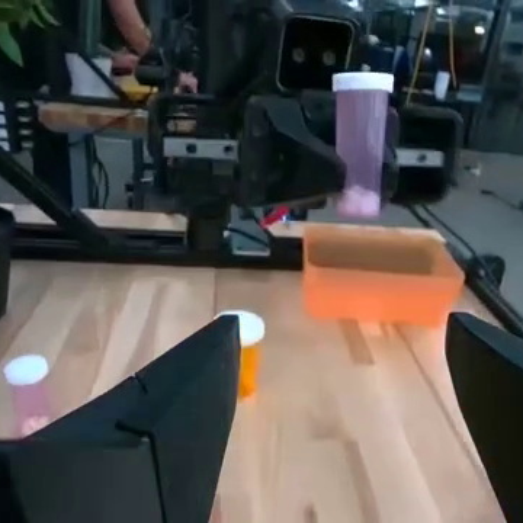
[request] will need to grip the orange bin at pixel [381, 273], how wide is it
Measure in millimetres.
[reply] I'd put it at 176 mm.
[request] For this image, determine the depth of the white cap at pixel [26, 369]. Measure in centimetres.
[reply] Roughly 33.1 cm from the viewpoint.
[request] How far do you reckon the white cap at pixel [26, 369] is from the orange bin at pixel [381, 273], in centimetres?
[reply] My estimate is 33.9 cm.
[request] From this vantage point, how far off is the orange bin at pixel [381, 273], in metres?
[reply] I'd say 0.516 m.
